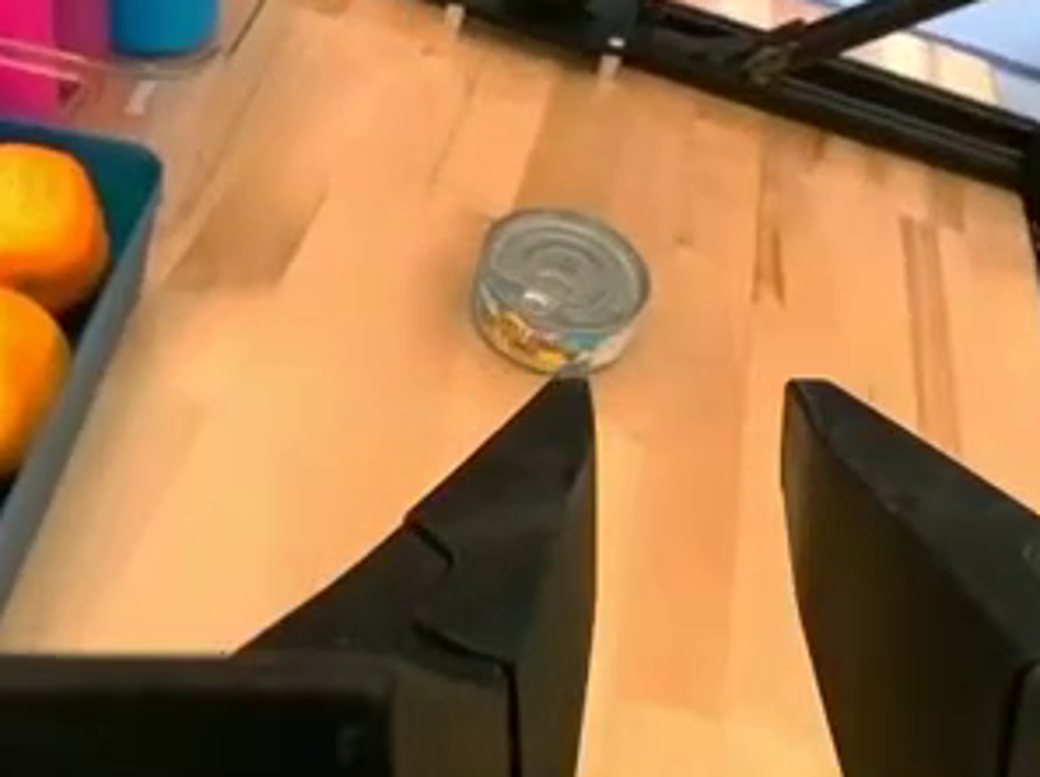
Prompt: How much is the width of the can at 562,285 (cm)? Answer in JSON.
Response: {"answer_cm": 8.2}

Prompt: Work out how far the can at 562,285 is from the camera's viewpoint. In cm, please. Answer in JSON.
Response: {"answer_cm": 55.7}

